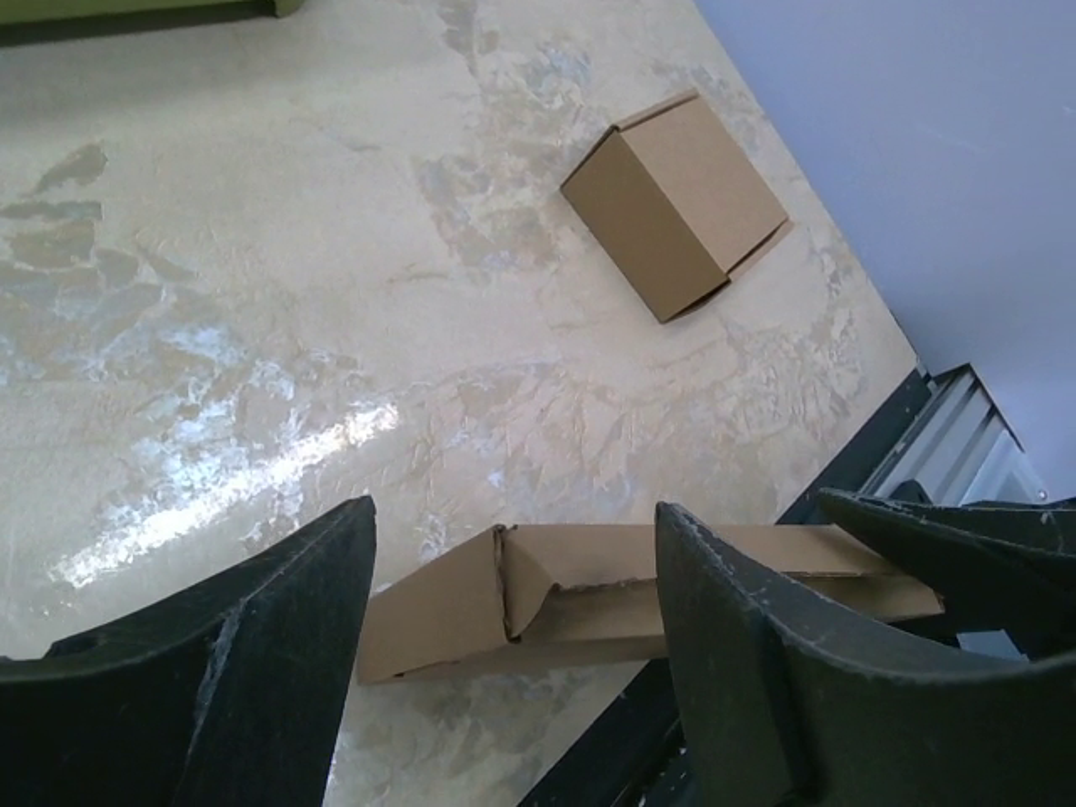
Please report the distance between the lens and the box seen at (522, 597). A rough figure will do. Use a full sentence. The distance from the camera to the box seen at (522, 597) is 165 millimeters.
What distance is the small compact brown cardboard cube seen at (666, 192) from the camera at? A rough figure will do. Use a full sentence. The range from the camera to the small compact brown cardboard cube seen at (666, 192) is 378 millimeters.
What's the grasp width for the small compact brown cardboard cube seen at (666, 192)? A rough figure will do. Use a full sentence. The estimated width of the small compact brown cardboard cube seen at (666, 192) is 114 millimeters.
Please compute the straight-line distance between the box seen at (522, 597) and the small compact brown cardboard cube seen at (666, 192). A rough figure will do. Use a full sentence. From the box seen at (522, 597) to the small compact brown cardboard cube seen at (666, 192) it is 284 millimeters.
